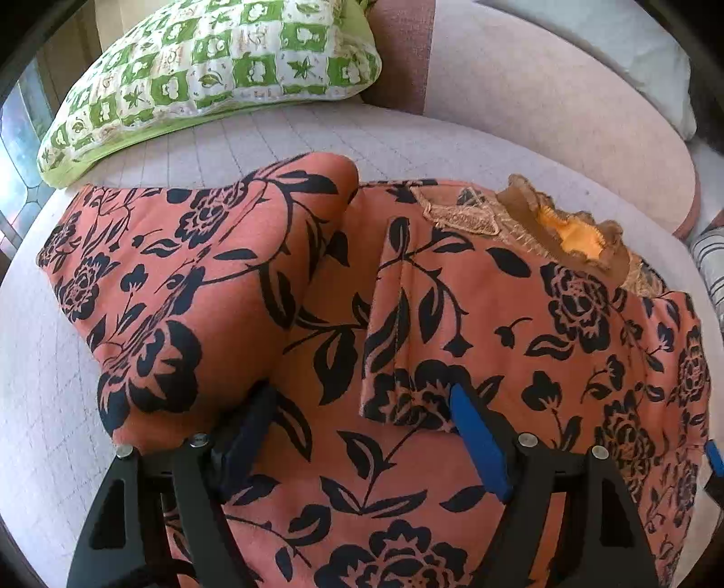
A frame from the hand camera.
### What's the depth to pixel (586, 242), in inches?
9.4in

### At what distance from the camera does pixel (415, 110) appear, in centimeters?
37.8cm

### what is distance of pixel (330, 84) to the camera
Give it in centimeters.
28.6cm

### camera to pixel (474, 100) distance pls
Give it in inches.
13.5in

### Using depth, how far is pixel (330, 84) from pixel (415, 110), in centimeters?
16.4cm

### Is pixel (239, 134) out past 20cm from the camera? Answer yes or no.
yes

